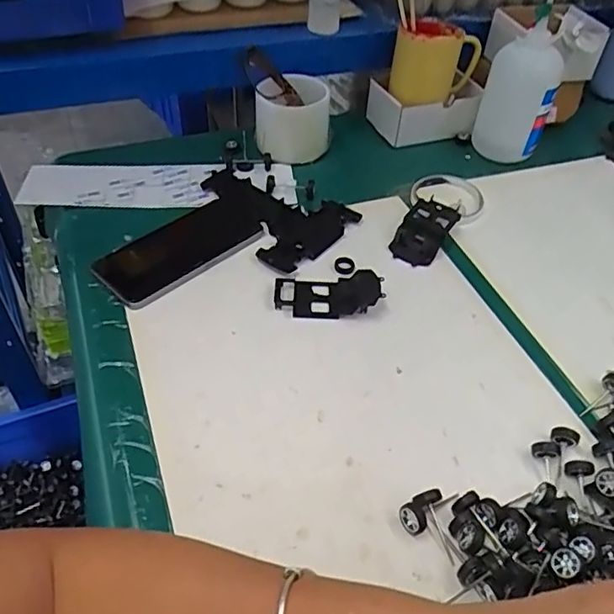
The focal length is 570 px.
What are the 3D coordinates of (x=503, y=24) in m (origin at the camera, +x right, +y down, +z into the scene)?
(0.262, -0.377, 0.758)

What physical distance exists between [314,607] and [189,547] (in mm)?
76

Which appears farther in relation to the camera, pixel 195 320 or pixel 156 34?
pixel 156 34

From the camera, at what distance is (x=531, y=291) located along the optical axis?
1.821ft

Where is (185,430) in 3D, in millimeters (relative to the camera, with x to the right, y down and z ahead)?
(-91, 92, 423)

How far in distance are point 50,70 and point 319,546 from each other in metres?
0.57

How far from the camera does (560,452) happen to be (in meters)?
0.41

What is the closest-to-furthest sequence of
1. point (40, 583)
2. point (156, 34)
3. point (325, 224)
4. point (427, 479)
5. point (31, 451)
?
point (40, 583) < point (427, 479) < point (325, 224) < point (156, 34) < point (31, 451)

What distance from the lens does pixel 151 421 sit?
1.404ft

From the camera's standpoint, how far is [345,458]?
415 millimetres

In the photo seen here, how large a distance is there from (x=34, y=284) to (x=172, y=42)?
43.2 cm

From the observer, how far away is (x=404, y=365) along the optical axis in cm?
48.1

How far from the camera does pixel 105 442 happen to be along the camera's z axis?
16.26 inches

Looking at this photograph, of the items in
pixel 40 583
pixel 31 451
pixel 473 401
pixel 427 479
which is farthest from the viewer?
pixel 31 451

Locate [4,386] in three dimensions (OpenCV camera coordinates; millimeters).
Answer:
(-583, 153, 1094)

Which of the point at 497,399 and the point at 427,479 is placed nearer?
the point at 427,479

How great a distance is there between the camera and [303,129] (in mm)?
673

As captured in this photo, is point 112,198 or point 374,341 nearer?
point 374,341

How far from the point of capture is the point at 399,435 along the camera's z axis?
433 millimetres

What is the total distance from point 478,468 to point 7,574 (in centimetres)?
30.6

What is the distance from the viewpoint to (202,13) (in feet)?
2.25

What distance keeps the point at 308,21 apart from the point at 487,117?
251 millimetres

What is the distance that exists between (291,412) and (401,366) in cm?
10.6
